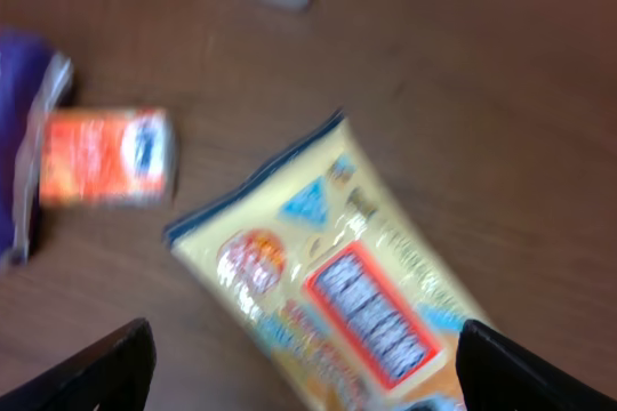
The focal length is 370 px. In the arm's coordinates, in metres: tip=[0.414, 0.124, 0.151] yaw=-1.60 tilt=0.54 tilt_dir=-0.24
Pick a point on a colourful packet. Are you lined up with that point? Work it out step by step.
Colourful packet: pixel (107, 147)
Spot straight below the gripper: (277, 282)
Gap right in the image: about -0.103 m
Gap up in the image: about 0.081 m
Image right, in the arm's axes = (cos(yaw), sin(yaw)) = (cos(-1.60), sin(-1.60)) = (-0.029, -1.000)
Image up, in the arm's axes = (-sin(yaw), cos(yaw)) = (1.000, -0.029)
Move = gap right * image right + gap up * image up = -0.103 * (-0.029, -1.000) + 0.081 * (1.000, -0.029) = (0.084, 0.101) m
Target = tip + move = (0.414, 0.124) + (0.084, 0.101) = (0.498, 0.225) m
Distance to move = sqrt(0.084^2 + 0.101^2) = 0.131 m
Lined up (within 0.02 m)? 0.131 >= 0.02, so no
